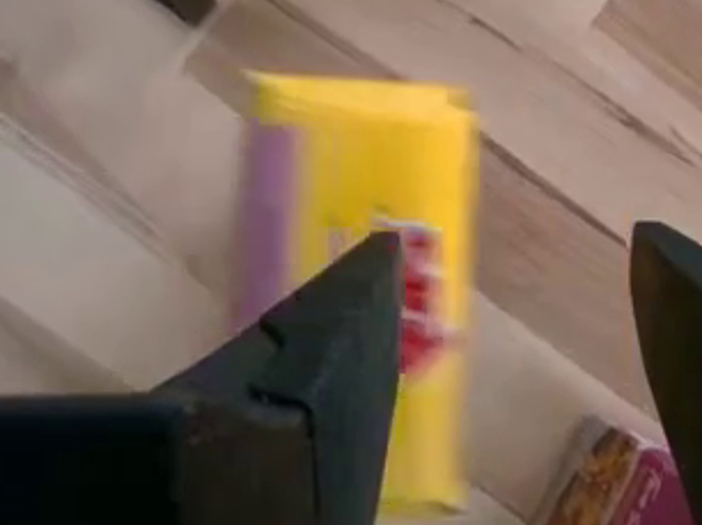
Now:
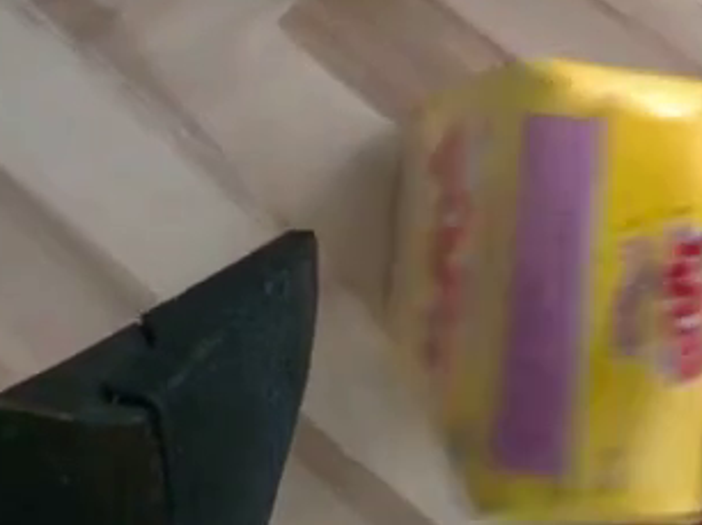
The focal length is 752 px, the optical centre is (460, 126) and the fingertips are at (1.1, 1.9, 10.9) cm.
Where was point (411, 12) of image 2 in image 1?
[312, 49]
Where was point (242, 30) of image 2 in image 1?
[145, 76]
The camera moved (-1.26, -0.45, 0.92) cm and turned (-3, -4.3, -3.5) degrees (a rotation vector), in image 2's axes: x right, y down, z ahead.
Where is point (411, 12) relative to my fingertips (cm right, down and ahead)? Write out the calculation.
Same point in image 1: (312, 49)
Lens distortion: small
Without the rotation = (312, 49) rotated by (3, 4.3, 3.5) degrees = (375, 3)
Parallax in x = 375 - 411 = -36 px
Pixels from centre = 375 - 460 = -85 px
Depth = (focal length * move right - pixels from centre * move ahead) / parallax = (752 * (-1.26) - (-85) * 0.92) / (-36) = (-947.52 - (-78.2)) / (-36) = -869.32 / (-36) = 24.1 cm
Right of the camera = (x - centre x) * depth / focal length = (411 - 460) * 24.1 / 752 = -1.6 cm
Down from the camera = (y - centre y) * depth / focal length = (12 - 126) * 24.1 / 752 = -3.7 cm
From the fingertips = (right, down, depth) - fingertips = (-1.6, -3.7, 24.1) - (1.1, 1.9, 10.9) = (-2.7, -5.6, 13.2) cm
Would closing now pinch that exact spot? no
